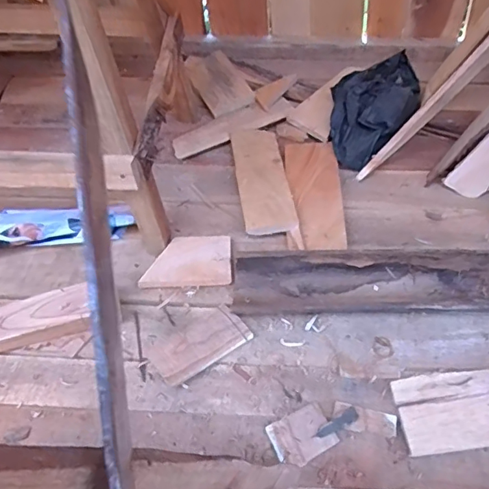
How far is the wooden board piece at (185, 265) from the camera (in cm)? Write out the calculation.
Endpoints: (138, 281), (232, 278)
Actual size ≈ 14.8 cm
Apparent size = √((232 − 138)² + (281 − 278)²) = 94 px
Focal length ≈ 500 px
Distance from the camera = focal length × actual size ÷ apparent size = 500 × 14.8 ÷ 94 = 78.7 cm
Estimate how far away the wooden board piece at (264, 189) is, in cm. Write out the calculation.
Endpoints: (254, 130), (273, 234)
Actual size ≈ 18.6 cm
Apparent size = √((273 − 254)² + (234 − 130)²) = 106 px
Distance from the camera = focal length × actual size ÷ apparent size = 500 × 18.6 ÷ 106 = 87.7 cm
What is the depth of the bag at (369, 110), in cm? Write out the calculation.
Endpoints: (329, 133), (420, 93)
Actual size ≈ 18.7 cm
Apparent size = √((420 − 329)² + (133 − 93)²) = 99 px
Distance from the camera = focal length × actual size ÷ apparent size = 500 × 18.7 ÷ 99 = 94.4 cm
